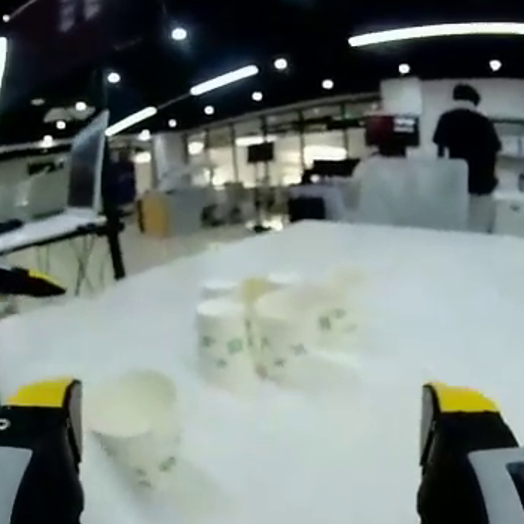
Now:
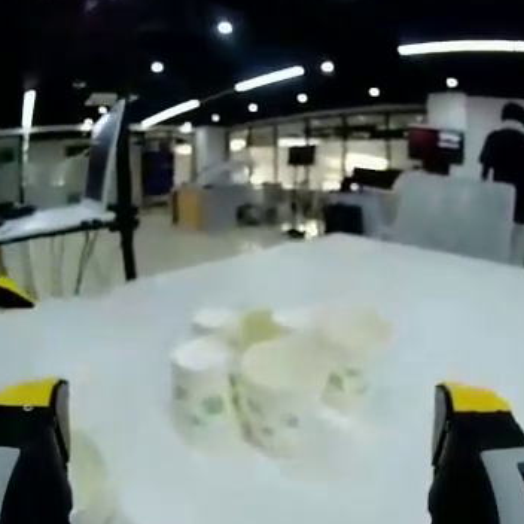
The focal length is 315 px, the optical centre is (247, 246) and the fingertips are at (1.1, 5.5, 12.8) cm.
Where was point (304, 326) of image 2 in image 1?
[297, 281]
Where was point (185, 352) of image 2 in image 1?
[205, 307]
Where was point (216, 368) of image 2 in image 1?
[234, 314]
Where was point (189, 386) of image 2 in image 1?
[214, 333]
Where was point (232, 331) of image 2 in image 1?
[239, 290]
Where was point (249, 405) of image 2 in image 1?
[262, 342]
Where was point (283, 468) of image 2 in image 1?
[293, 397]
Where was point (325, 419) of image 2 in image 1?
[322, 355]
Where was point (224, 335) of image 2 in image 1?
[233, 294]
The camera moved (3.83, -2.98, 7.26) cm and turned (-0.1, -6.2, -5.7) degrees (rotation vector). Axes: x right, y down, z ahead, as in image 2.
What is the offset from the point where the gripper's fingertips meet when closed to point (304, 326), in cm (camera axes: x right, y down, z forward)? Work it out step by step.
Match in image 1: (297, 281)
Lens distortion: too large to triangulate
Estimated depth ~ 30.0 cm
Right of the camera ~ 5.6 cm
Down from the camera ~ 7.9 cm
From the fingertips = (right, down, depth) - fingertips = (5.6, 7.9, 30.0) - (1.1, 5.5, 12.8) = (4.5, 2.4, 17.2) cm
Between the fingers? no
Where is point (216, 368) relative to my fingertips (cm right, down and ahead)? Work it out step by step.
Match in image 1: (234, 314)
Lens distortion: too large to triangulate
Estimated depth ~ 23.4 cm
Right of the camera ~ -2.5 cm
Down from the camera ~ 9.6 cm
From the fingertips = (right, down, depth) - fingertips = (-2.5, 9.6, 23.4) - (1.1, 5.5, 12.8) = (-3.6, 4.1, 10.6) cm
Between the fingers? no
